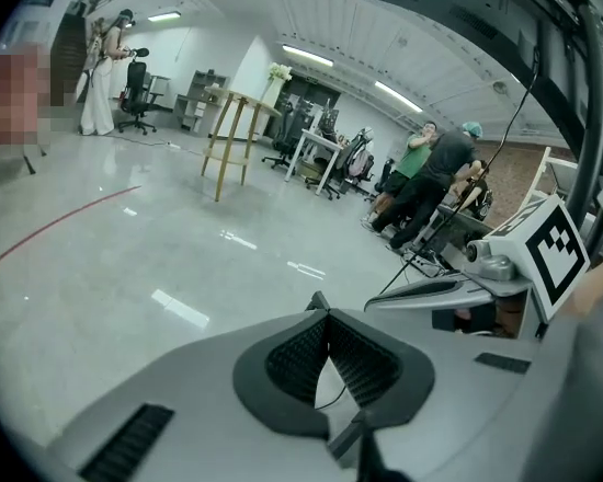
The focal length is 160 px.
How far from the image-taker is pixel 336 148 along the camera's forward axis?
198.6cm

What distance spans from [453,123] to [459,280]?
518.1 centimetres

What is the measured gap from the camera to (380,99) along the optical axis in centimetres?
332.6

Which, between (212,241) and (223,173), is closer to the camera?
(212,241)

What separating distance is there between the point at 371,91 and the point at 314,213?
4.454 metres

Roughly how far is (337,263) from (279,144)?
2.464 metres

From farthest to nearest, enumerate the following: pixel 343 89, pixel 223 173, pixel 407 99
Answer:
pixel 343 89
pixel 407 99
pixel 223 173

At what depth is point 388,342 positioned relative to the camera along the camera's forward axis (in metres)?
0.061

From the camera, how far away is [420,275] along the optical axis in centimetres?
145.9

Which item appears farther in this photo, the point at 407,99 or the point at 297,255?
the point at 407,99

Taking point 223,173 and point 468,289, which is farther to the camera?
point 223,173

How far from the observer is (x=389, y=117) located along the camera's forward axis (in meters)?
3.789

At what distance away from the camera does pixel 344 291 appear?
894 mm

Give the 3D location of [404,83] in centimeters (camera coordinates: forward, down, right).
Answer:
(235.5, -353.8, 219.1)

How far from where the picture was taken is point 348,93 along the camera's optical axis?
3.746 meters

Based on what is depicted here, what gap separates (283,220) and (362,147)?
1.886 metres

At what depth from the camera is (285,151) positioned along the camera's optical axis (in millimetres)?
2705

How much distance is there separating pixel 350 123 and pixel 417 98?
2.022 m

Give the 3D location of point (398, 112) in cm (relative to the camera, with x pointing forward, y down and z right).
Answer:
(351.8, -376.1, 273.1)

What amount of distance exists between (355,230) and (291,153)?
192.2 cm

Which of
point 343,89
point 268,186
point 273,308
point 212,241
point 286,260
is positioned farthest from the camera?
point 343,89

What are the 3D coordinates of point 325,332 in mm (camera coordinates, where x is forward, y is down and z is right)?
(100, 59, 14)

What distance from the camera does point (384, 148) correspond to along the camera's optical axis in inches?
162.61
